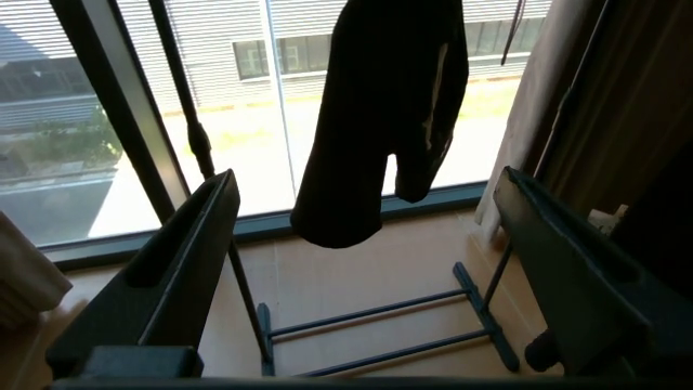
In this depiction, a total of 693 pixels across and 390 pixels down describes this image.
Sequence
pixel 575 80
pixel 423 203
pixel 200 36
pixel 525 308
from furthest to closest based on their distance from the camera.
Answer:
pixel 423 203 > pixel 525 308 > pixel 200 36 > pixel 575 80

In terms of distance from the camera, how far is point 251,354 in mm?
1117

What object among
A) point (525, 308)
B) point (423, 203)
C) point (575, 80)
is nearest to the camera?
point (575, 80)

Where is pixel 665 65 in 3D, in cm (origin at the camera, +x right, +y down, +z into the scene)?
(96.6, -38.3, 106.0)

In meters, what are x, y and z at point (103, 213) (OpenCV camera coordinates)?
(-0.898, 0.077, 1.319)

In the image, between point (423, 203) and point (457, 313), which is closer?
point (457, 313)

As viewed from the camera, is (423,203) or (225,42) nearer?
(225,42)

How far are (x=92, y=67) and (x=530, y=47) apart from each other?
4.328 feet

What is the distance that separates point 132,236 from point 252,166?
0.56 metres

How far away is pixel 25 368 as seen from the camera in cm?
108.3

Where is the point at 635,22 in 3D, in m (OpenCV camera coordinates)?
(0.762, -0.447, 0.922)

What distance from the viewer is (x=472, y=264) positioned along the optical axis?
1.38 metres

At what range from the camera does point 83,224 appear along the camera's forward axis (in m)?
1.33

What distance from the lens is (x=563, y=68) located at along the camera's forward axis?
0.98 meters

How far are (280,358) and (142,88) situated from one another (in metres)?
0.92

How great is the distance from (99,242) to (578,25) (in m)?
1.75

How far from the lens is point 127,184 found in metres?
1.26

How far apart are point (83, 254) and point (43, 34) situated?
79.7cm

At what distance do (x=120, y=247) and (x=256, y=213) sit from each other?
0.53 metres

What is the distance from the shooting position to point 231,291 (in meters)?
1.29

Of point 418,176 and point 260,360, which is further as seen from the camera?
point 260,360

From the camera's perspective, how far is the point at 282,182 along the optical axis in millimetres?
1462

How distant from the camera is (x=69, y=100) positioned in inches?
40.85
